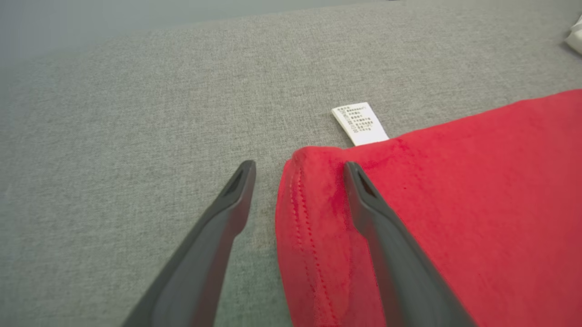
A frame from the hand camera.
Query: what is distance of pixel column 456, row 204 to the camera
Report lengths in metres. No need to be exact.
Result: 0.11 metres
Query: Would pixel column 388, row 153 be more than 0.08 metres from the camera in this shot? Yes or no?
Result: yes
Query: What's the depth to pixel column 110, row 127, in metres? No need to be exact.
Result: 0.14 metres
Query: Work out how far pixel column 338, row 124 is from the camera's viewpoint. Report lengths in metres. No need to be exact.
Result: 0.14 metres
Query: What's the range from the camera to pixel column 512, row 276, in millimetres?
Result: 94 millimetres
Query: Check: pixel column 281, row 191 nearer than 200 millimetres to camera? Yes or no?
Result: yes
